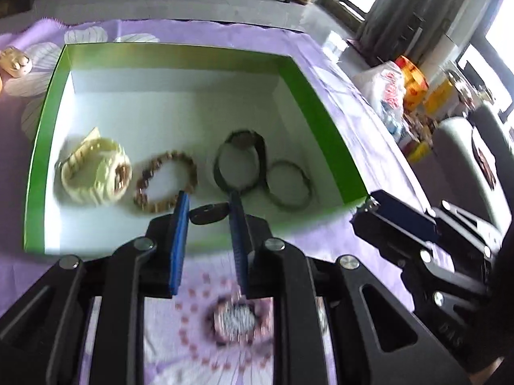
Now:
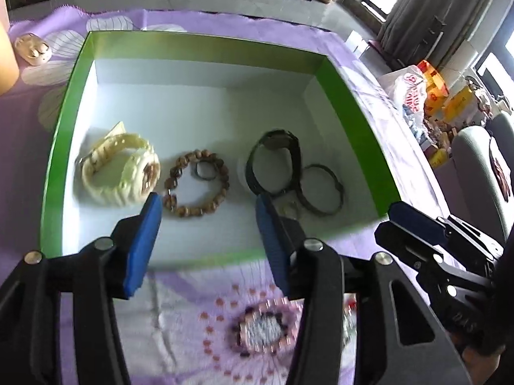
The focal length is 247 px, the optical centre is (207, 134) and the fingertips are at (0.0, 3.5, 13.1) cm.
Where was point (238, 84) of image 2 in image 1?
[207, 88]
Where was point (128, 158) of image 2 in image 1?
[101, 160]
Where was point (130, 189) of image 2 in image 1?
[103, 188]
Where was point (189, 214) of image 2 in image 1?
[158, 211]
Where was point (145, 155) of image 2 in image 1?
[116, 157]
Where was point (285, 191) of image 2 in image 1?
[252, 187]
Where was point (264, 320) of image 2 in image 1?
[237, 309]
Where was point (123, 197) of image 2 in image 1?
[99, 196]
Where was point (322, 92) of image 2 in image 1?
[288, 92]
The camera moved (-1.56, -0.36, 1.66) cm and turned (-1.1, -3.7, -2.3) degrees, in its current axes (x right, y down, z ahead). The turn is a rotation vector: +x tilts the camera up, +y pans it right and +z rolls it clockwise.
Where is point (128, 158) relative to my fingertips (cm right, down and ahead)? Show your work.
Match in image 1: (101, 160)
Lens distortion: small
Corrected for the turn = (101, 160) rotated by (1.1, 3.7, 2.3) degrees = (119, 151)
Parallax in x = 119 - 128 = -9 px, too small to triangulate
Estimated depth: about 19.1 cm
Right of the camera: about -6.4 cm
Down from the camera: about 1.9 cm
Offset = (right, down, depth) - fingertips = (-6.4, 1.9, 19.1) - (0.0, 3.5, 13.1) = (-6.4, -1.6, 6.0) cm
Is that point where the fingertips would close? no
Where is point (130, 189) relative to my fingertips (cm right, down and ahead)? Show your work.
Match in image 1: (103, 188)
Lens distortion: too large to triangulate
Estimated depth: about 16.8 cm
Right of the camera: about -5.5 cm
Down from the camera: about 3.9 cm
Offset = (right, down, depth) - fingertips = (-5.5, 3.9, 16.8) - (0.0, 3.5, 13.1) = (-5.5, 0.4, 3.7) cm
Is that point where the fingertips would close? no
